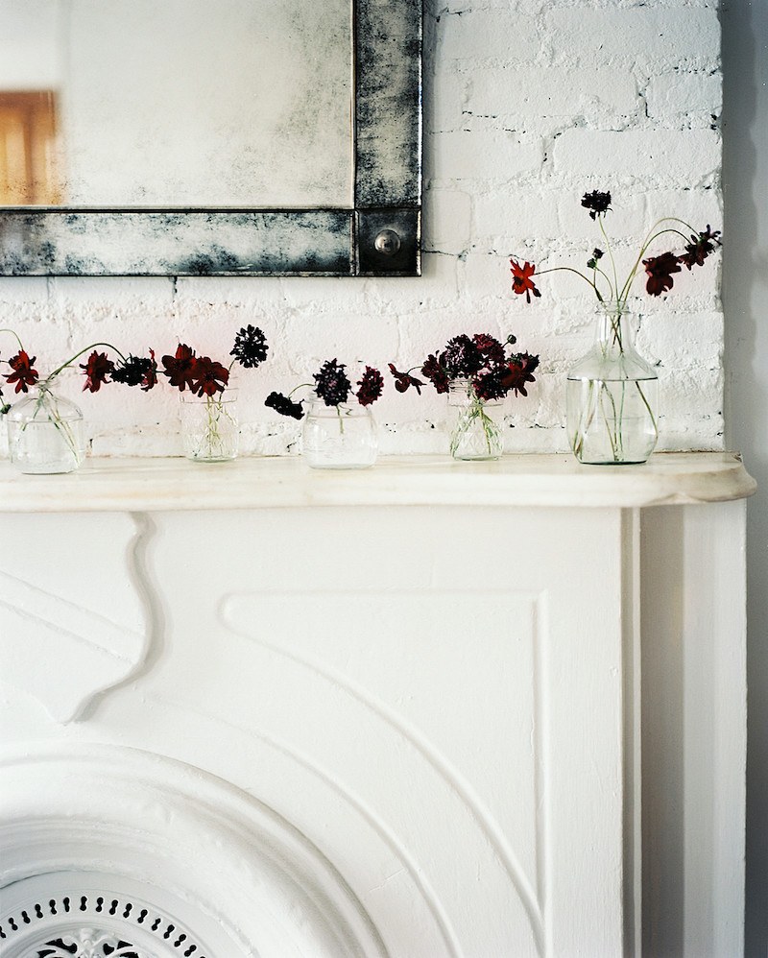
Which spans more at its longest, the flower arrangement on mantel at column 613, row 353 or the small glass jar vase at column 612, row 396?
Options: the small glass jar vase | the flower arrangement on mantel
the flower arrangement on mantel
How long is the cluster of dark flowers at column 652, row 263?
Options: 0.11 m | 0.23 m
0.23 m
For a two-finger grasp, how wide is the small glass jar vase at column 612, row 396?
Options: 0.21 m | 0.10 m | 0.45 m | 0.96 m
0.10 m
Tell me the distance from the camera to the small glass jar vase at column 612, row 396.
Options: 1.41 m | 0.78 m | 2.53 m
1.41 m
